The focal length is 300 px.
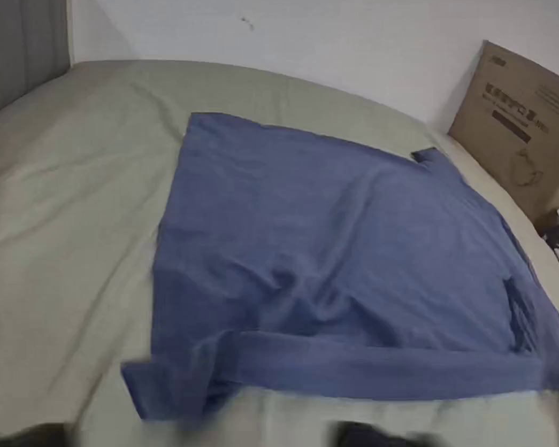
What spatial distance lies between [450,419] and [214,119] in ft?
1.633

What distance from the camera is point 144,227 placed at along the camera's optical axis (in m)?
0.248

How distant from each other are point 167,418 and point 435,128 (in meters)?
1.417

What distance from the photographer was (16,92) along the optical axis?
0.498 metres

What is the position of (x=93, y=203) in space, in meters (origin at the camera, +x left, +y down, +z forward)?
(0.175, -0.027, 0.256)

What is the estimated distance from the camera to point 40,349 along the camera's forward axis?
13.4 cm

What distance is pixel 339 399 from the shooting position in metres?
0.180

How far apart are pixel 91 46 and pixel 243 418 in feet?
3.849

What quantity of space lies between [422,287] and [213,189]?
0.784 ft

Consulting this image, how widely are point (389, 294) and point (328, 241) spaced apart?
7.7 cm

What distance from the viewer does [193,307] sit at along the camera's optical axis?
0.196 m

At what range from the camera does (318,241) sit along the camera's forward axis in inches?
11.57

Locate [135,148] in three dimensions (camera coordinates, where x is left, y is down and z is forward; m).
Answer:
(0.178, -0.105, 0.361)

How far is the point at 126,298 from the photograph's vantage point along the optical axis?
18.7cm

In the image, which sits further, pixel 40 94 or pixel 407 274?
pixel 40 94

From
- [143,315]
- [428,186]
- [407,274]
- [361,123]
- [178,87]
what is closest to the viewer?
[143,315]

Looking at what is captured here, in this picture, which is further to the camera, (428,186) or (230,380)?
(428,186)

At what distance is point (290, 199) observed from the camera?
34.3cm

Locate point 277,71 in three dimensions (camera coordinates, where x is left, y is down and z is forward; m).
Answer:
(-0.019, -0.546, 1.036)

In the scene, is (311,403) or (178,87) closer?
(311,403)

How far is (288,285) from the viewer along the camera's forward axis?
0.236 meters

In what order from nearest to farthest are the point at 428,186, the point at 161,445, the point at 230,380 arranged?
the point at 161,445 < the point at 230,380 < the point at 428,186

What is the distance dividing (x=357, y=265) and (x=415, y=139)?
2.320 ft
